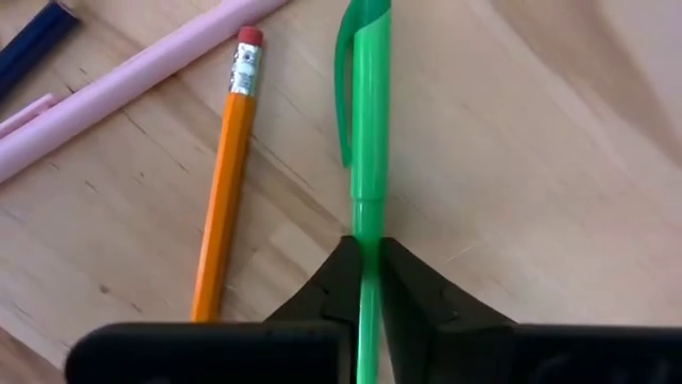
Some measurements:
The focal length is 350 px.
> Find the depth of the orange pencil @ column 224, row 181. A rough figure will do.
107 mm.
> Could you work out the distance between the point at column 198, row 265 and the green pen @ column 366, row 127? A rough figure will do.
About 72 mm, straight-line.
> how far away is the green pen @ column 366, row 127 from the camera in this shot
A rough figure will do.
The camera is 104 mm from the green pen @ column 366, row 127.
> Would you say the point at column 188, row 40 sits under 60 mm away from the camera?
no
> From the camera, how far is the point at column 290, row 232? A rough figure will do.
It's 117 mm away.
> depth of the point at column 500, row 176
A rough figure will do.
Roughly 121 mm.
> please estimate depth for the point at column 31, row 358
A rough figure will do.
About 115 mm.
> How far is the orange pencil @ column 224, row 181 away from the point at column 290, row 232? A rough figure will do.
They're about 27 mm apart.
